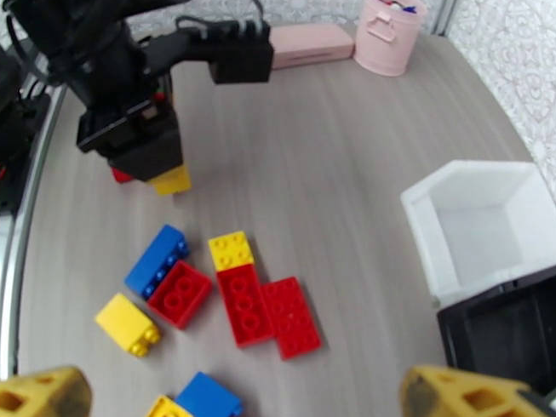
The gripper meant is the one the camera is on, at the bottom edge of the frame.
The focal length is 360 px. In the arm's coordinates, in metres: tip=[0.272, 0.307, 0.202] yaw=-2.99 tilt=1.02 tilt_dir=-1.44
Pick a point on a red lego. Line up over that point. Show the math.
Red lego: at (185, 287)
Where the gripper would land: (244, 405)
Gap right in the image ≈ -0.050 m
Gap up in the image ≈ 0.097 m
Image right, in the arm's axes = (cos(yaw), sin(yaw)) = (cos(-2.99), sin(-2.99)) = (-0.989, -0.151)
Image up, in the arm's axes = (-sin(yaw), cos(yaw)) = (0.151, -0.989)
Move = gap right × image right + gap up × image up = -0.050 × (-0.989, -0.151) + 0.097 × (0.151, -0.989) = (0.064, -0.088) m
New position = tip + move = (0.272, 0.307) + (0.064, -0.088) = (0.336, 0.219) m
Length of the move = √(0.064² + (-0.088)²) = 0.109 m
Lined up to begin with (within 0.02 m)? 0.109 ≥ 0.02, so no
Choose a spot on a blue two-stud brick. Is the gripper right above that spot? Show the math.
Blue two-stud brick: at (169, 248)
Where the gripper would land: (244, 405)
Gap right in the image ≈ -0.064 m
Gap up in the image ≈ 0.125 m
Image right, in the arm's axes = (cos(yaw), sin(yaw)) = (cos(-2.99), sin(-2.99)) = (-0.989, -0.151)
Image up, in the arm's axes = (-sin(yaw), cos(yaw)) = (0.151, -0.989)
Move = gap right × image right + gap up × image up = -0.064 × (-0.989, -0.151) + 0.125 × (0.151, -0.989) = (0.082, -0.114) m
New position = tip + move = (0.272, 0.307) + (0.082, -0.114) = (0.354, 0.193) m
Length of the move = √(0.082² + (-0.114)²) = 0.140 m
Lined up (within 0.02 m)? 0.140 ≥ 0.02, so no
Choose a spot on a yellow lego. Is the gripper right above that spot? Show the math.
Yellow lego: at (121, 319)
Where the gripper would land: (244, 405)
Gap right in the image ≈ -0.097 m
Gap up in the image ≈ 0.061 m
Image right, in the arm's axes = (cos(yaw), sin(yaw)) = (cos(-2.99), sin(-2.99)) = (-0.989, -0.151)
Image up, in the arm's axes = (-sin(yaw), cos(yaw)) = (0.151, -0.989)
Move = gap right × image right + gap up × image up = -0.097 × (-0.989, -0.151) + 0.061 × (0.151, -0.989) = (0.105, -0.046) m
New position = tip + move = (0.272, 0.307) + (0.105, -0.046) = (0.377, 0.261) m
Length of the move = √(0.105² + (-0.046)²) = 0.115 m
Lined up (within 0.02 m)? 0.115 ≥ 0.02, so no
